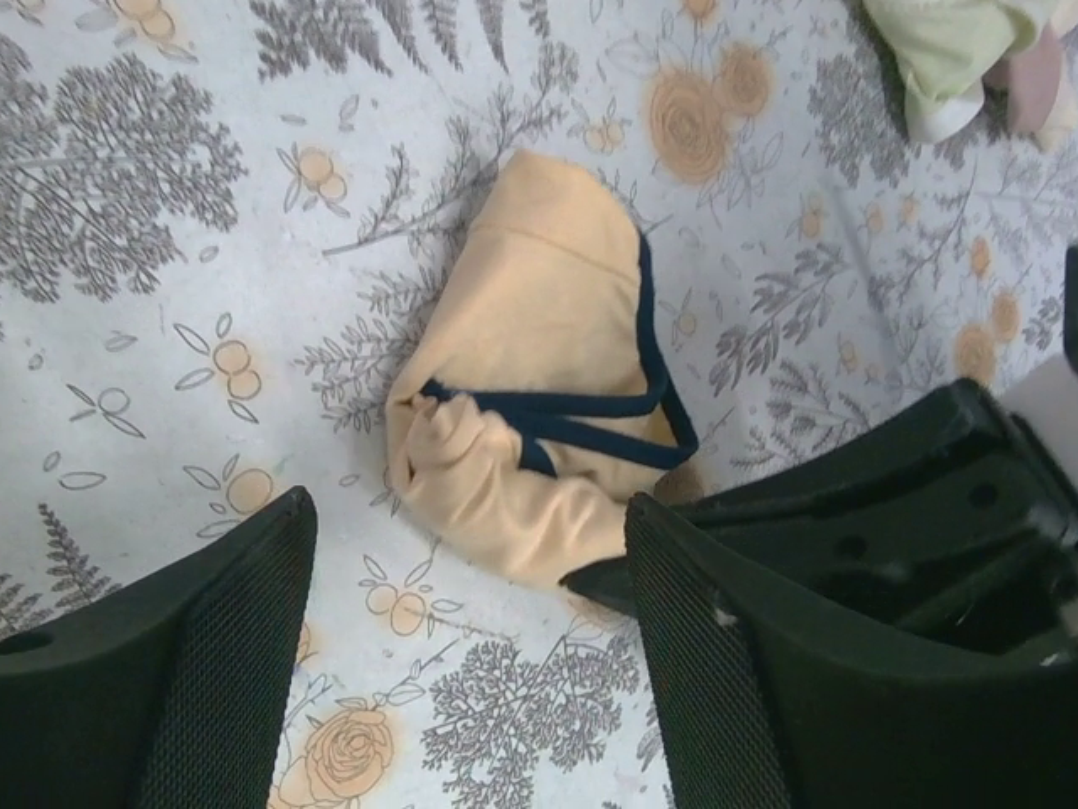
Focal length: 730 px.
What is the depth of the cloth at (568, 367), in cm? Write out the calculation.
Real span ≈ 11.8 cm
Edges: (473, 560), (636, 230)
Apparent span = √((636 − 473)² + (560 − 230)²) = 368 px
Distance from the camera = focal length × real span ÷ apparent span = 730 × 11.8 ÷ 368 = 23.4 cm
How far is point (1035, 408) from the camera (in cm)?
19.6
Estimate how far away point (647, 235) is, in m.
0.270
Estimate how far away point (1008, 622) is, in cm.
18.1
